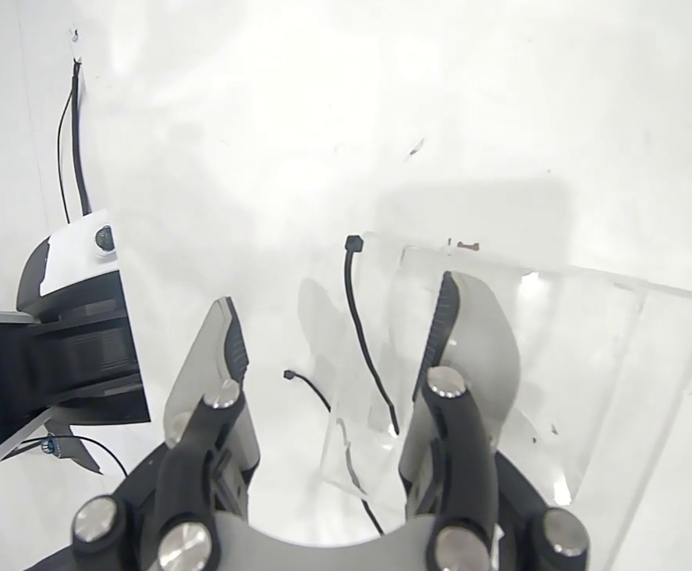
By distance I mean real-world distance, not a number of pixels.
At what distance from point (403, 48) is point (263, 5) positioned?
2.95 inches

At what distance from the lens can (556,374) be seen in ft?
0.47

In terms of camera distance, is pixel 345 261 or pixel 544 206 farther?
pixel 345 261

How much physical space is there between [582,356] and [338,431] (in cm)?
10.6

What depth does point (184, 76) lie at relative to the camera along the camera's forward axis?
194 millimetres

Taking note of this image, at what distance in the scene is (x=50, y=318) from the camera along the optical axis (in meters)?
0.77

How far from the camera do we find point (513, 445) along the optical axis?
0.15 m

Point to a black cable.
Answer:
(75, 140)

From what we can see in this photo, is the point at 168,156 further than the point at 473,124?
Yes

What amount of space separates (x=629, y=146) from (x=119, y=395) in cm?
93.3

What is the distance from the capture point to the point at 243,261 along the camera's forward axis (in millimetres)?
190

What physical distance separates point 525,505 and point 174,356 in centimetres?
19.7

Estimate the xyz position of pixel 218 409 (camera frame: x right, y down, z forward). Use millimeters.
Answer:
(-29, 29, 85)

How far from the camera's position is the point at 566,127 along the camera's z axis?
136mm

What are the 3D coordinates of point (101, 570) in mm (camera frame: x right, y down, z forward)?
(-41, 49, 56)

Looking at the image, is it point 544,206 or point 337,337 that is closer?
point 544,206

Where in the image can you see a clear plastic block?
(587, 390)

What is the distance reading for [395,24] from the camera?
154 millimetres

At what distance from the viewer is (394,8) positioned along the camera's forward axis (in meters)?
0.15
